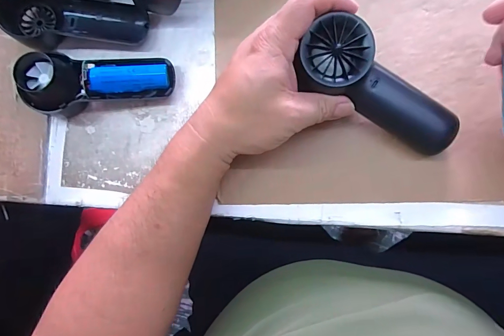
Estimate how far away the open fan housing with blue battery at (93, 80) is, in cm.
31.4
